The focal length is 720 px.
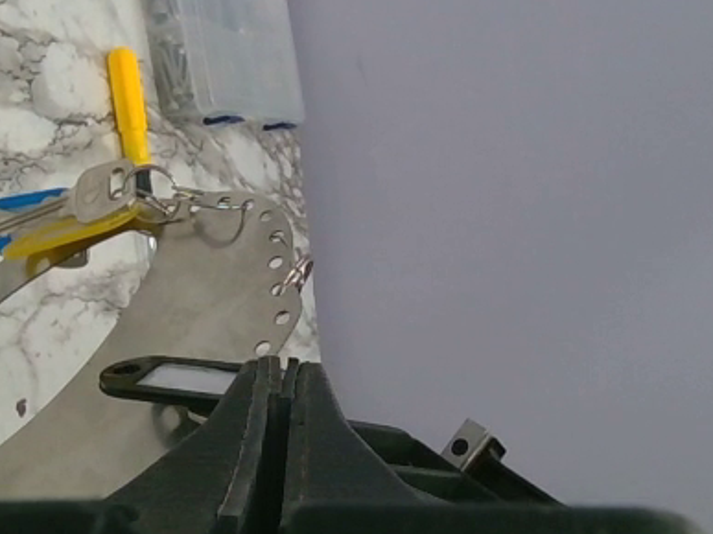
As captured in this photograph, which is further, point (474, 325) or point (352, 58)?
point (352, 58)

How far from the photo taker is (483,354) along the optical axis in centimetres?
77.7

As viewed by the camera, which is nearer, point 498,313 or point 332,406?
point 332,406

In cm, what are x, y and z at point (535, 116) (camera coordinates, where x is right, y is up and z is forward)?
(18.7, 15.7, 77.3)

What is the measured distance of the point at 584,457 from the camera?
29.25 inches

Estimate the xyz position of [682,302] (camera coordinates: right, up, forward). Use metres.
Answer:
(0.319, -0.036, 0.721)

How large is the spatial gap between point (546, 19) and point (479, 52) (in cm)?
7.4

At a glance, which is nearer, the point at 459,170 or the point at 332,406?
the point at 332,406

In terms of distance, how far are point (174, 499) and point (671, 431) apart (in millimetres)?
735

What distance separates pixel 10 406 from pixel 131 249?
5.84 inches

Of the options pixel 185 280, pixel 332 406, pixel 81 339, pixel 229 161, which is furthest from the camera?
pixel 229 161

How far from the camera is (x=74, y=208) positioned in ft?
0.706

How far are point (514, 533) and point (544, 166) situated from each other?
767mm

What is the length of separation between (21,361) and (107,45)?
230 millimetres

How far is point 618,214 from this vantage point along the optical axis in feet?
2.438

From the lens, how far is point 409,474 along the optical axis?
0.210m

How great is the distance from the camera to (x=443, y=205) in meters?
0.797

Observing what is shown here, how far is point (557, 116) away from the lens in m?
0.767

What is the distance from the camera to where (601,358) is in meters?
0.742

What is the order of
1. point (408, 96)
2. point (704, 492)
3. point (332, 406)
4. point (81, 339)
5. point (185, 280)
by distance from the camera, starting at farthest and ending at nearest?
point (408, 96) > point (704, 492) > point (81, 339) > point (185, 280) > point (332, 406)

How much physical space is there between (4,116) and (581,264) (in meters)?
0.566

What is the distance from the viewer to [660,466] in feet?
2.368

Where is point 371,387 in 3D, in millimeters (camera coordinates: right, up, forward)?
(16, -135, 809)
